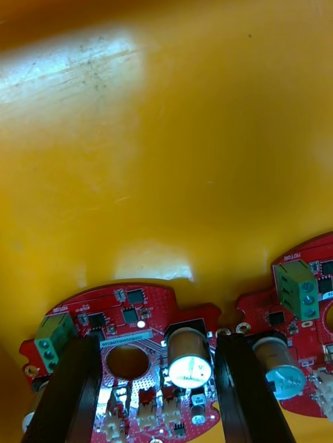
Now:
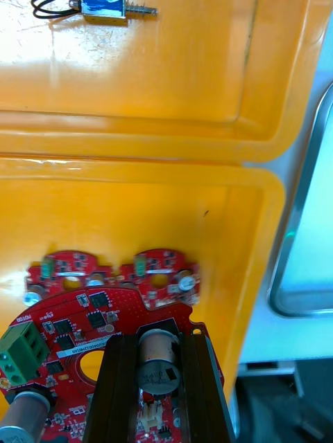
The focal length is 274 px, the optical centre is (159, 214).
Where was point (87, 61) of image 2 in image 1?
out of view
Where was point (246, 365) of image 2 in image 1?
out of view
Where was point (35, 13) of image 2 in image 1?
out of view
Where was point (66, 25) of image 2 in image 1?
out of view
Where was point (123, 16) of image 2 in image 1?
out of view
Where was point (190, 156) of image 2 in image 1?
out of view
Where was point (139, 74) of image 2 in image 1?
out of view
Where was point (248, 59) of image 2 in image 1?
out of view
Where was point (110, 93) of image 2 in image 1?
out of view
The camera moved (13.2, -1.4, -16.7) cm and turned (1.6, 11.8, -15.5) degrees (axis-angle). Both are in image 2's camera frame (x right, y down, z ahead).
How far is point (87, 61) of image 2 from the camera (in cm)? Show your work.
In image 1: out of view, so can't triangulate
Depth ≈ 21.1 cm
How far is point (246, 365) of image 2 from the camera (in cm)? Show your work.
In image 1: out of view, so can't triangulate
Depth ≈ 65.8 cm
